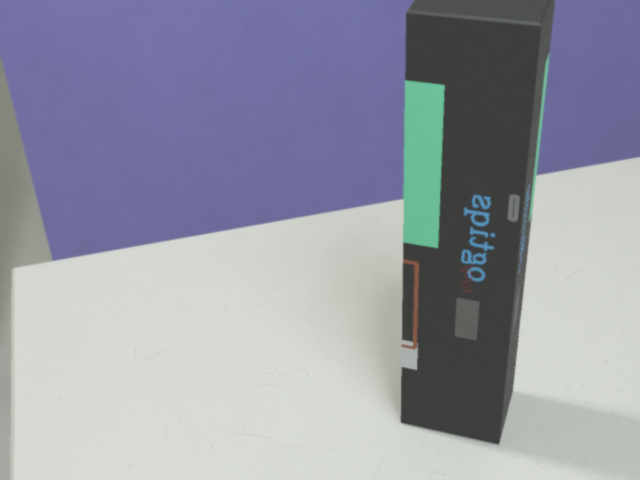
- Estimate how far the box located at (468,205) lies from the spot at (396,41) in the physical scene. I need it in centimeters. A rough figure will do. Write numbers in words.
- Fifty-one centimetres
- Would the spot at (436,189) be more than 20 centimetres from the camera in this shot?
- Yes
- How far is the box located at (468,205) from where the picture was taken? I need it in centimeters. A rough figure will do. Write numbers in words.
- Thirty-five centimetres
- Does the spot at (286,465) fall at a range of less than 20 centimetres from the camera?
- No
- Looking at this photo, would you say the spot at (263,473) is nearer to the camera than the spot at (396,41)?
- Yes
